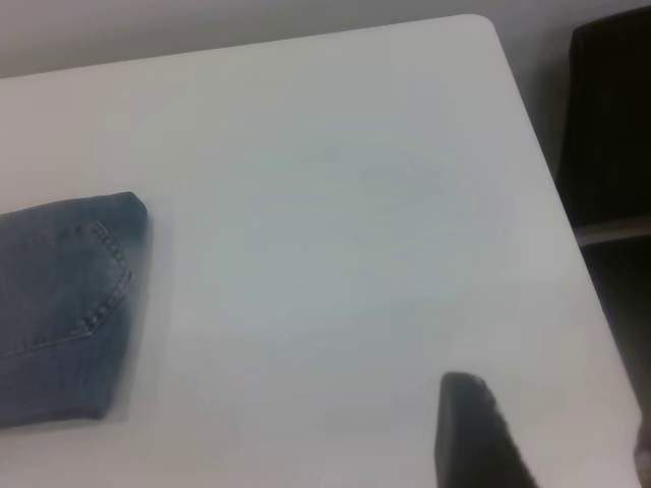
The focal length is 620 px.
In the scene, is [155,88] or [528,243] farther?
[155,88]

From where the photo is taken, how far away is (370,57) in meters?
0.662

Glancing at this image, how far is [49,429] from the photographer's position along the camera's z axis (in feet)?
1.488

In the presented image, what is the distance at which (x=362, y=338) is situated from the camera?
0.467 meters

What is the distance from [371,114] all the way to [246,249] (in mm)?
193

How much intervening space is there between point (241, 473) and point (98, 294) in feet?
0.552

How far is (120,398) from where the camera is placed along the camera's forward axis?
46.2 cm

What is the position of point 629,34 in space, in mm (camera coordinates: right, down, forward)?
(386, -269, 779)

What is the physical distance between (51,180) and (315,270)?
0.946ft

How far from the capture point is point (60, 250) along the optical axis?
1.603ft

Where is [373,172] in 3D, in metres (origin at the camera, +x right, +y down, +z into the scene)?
(0.049, -0.070, 0.563)

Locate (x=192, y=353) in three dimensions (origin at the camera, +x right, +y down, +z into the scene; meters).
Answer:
(-0.097, 0.080, 0.475)

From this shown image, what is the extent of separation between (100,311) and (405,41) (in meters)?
0.429

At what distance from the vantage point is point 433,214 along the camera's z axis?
0.528 m

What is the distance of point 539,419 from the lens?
416 mm

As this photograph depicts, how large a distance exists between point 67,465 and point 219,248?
200 millimetres

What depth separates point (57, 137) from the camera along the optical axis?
64.3 centimetres

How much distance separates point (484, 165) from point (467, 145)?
28 mm

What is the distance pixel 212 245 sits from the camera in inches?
21.07

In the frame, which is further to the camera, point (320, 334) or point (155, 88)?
point (155, 88)

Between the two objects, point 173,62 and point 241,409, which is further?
point 173,62
